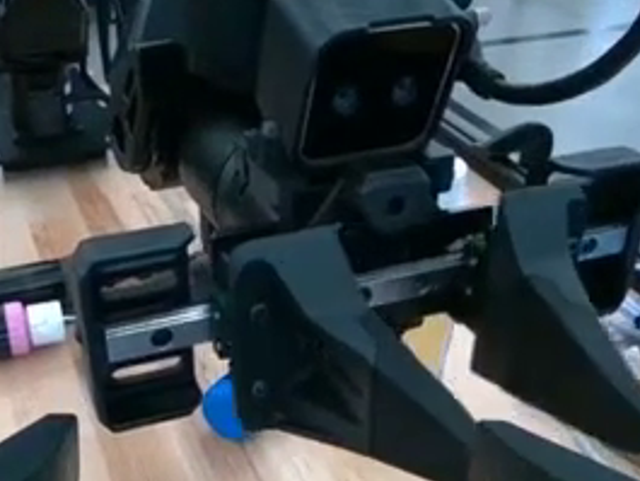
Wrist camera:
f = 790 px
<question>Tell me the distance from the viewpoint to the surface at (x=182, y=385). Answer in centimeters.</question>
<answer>22.8 centimeters</answer>
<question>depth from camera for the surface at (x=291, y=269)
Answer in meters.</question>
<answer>0.199 meters</answer>
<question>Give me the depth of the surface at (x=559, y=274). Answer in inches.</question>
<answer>8.7 inches</answer>
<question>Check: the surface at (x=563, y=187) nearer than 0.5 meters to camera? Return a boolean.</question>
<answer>true</answer>
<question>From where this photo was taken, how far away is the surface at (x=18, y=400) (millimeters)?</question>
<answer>448 millimeters</answer>
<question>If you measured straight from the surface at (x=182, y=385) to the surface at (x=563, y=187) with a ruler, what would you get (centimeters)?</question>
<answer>12.3 centimeters</answer>
